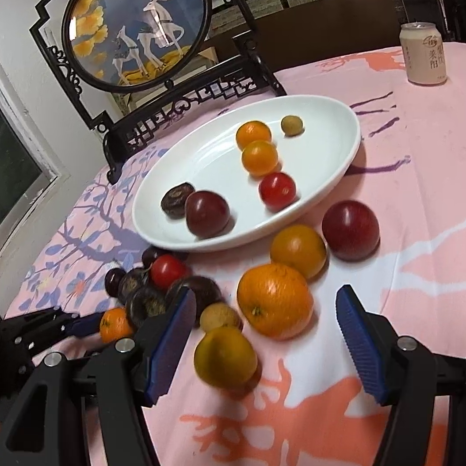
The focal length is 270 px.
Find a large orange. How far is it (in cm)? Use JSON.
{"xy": [275, 302], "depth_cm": 13.3}
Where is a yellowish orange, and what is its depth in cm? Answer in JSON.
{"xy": [224, 357], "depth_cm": 12.7}
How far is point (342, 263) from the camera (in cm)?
17.4
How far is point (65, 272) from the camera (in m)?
0.321
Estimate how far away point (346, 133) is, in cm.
24.4
